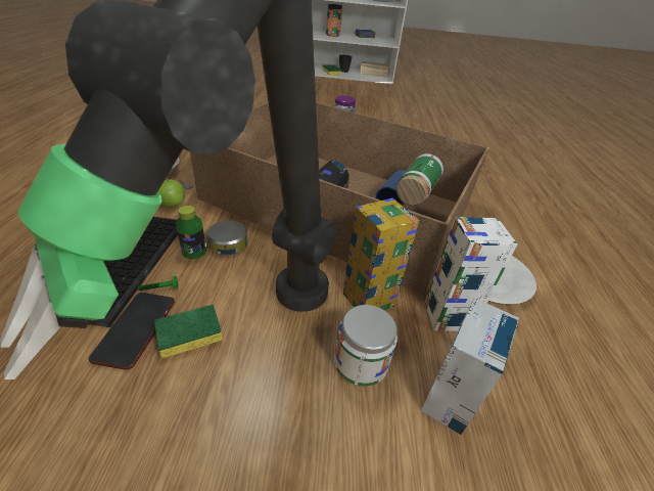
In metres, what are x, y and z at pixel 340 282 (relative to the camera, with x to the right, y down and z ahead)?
(0.028, 0.075, 0.731)

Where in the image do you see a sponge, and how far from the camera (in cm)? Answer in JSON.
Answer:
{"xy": [187, 330], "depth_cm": 58.2}

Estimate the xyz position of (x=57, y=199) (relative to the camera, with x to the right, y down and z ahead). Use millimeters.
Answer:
(-155, -26, 210)

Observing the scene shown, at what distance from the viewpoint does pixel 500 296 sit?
0.723 metres

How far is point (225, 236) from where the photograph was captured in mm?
762

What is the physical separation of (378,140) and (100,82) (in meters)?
0.889

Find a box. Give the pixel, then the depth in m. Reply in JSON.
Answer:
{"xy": [471, 365], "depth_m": 0.435}

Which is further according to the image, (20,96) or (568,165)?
(20,96)

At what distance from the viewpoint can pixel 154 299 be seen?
65.1 cm

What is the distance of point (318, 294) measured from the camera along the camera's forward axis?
65.5cm

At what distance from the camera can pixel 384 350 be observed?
0.510m

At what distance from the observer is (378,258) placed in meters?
0.574

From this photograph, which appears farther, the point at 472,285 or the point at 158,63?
the point at 472,285

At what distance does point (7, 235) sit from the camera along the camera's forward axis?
0.764 meters

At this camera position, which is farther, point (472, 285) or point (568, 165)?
point (568, 165)

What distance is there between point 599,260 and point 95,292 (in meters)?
1.010

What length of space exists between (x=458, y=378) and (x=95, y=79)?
1.543 ft

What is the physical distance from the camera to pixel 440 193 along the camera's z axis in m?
1.019

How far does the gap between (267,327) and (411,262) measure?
29.4 centimetres

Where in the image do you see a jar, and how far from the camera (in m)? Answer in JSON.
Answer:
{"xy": [365, 345], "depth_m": 0.502}
